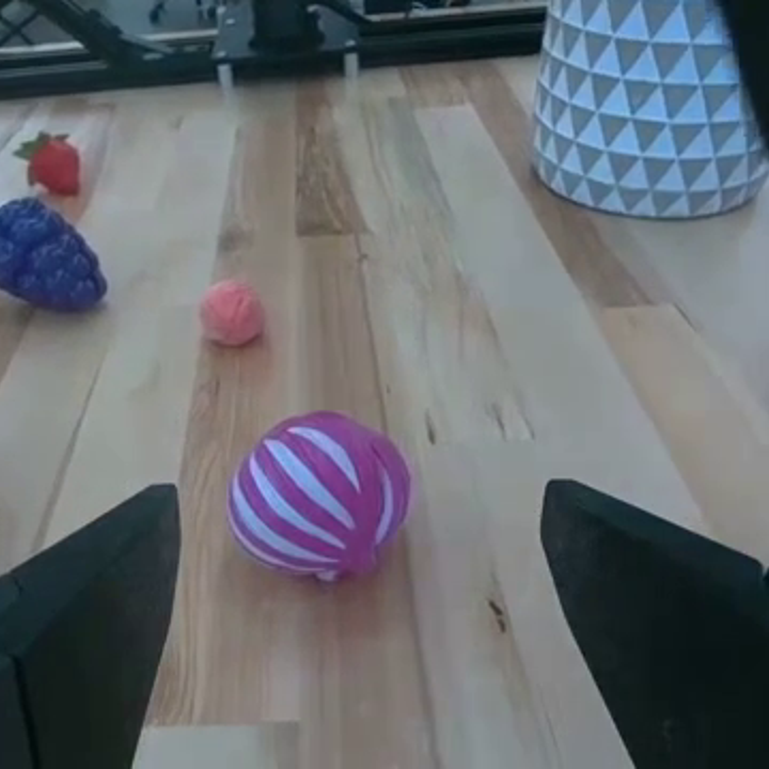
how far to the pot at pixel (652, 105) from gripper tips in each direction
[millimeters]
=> The pot is 158 mm right, 67 mm up and 261 mm forward.
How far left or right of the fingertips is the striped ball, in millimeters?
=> Around 4 mm left.
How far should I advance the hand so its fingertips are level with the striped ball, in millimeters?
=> Close to 71 mm.
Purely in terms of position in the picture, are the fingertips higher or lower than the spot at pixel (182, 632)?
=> In the picture, the fingertips appear higher than the spot at pixel (182, 632).
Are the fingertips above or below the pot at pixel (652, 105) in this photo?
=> The fingertips appear below the pot at pixel (652, 105) in the photo.
